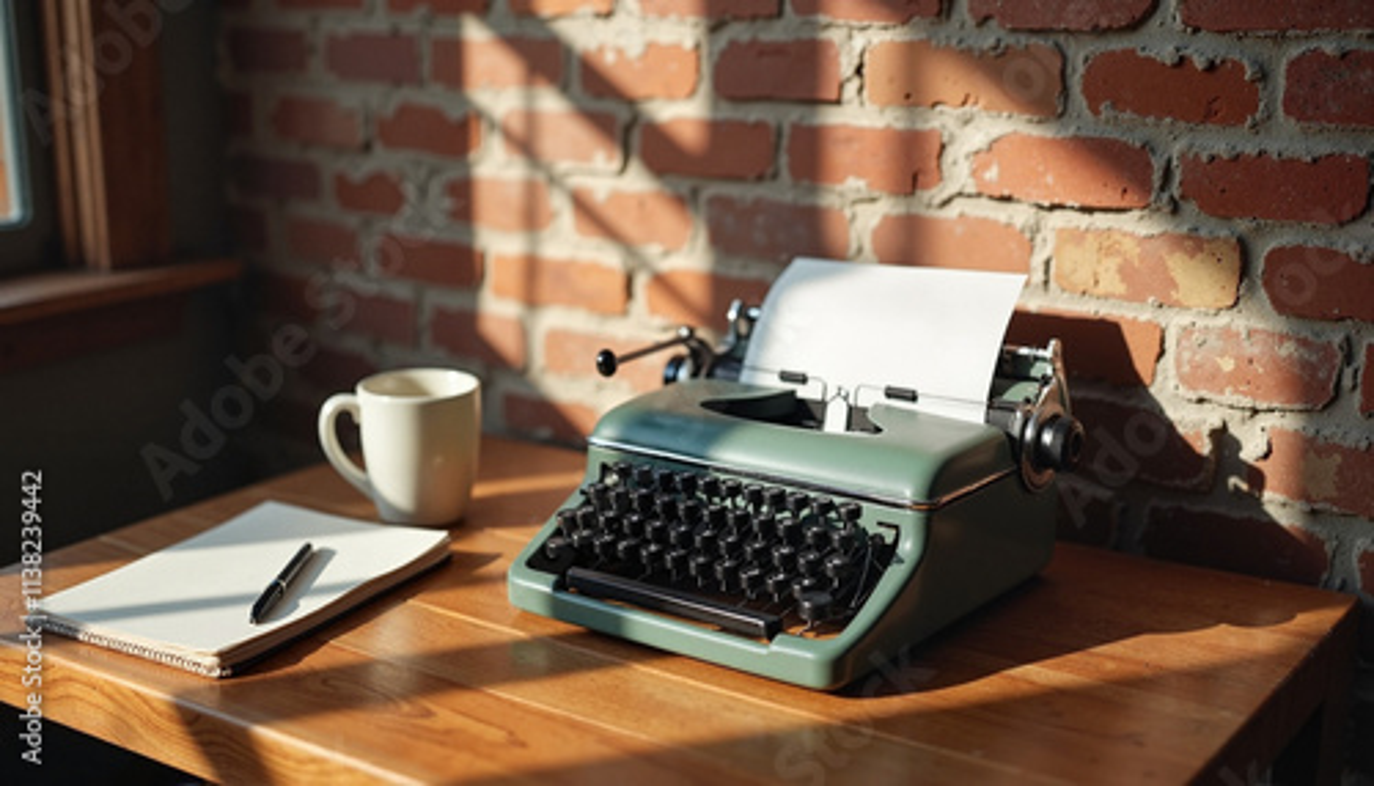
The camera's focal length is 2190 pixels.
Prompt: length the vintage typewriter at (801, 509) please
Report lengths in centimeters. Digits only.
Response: 35.3

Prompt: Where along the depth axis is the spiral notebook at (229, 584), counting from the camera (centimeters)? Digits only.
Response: 140.3

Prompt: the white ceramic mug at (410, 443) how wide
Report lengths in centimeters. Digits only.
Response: 11.5

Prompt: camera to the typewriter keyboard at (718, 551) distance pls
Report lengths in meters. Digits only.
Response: 1.347

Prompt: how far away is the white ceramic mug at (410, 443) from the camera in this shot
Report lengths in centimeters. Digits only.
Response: 152.2

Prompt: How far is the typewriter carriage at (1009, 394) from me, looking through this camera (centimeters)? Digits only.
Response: 142.5

